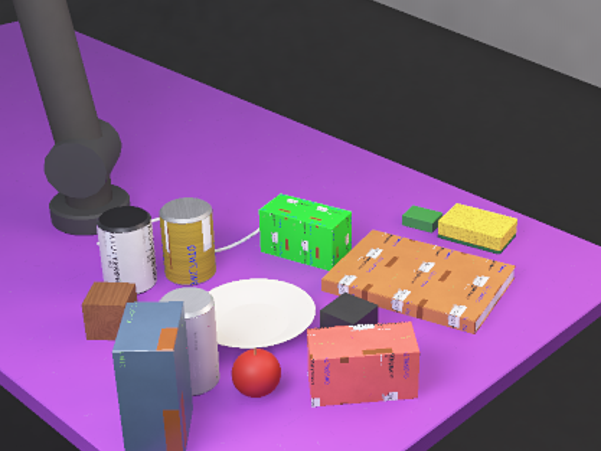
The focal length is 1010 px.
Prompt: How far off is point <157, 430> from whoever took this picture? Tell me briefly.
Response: 1.15 m or so.

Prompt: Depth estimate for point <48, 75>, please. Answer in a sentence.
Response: It's about 1.53 m away.

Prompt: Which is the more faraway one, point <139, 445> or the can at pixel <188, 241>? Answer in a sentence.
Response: It's the can at pixel <188, 241>.

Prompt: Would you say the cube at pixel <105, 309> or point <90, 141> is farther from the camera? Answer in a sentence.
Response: It's point <90, 141>.

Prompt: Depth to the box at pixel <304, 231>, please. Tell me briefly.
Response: Depth: 1.51 m.

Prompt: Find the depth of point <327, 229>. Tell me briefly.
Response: 1.49 m from the camera.

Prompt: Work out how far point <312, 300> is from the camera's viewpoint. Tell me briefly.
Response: Somewhere near 1.41 m.

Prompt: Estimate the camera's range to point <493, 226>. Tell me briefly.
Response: 1.56 m from the camera.

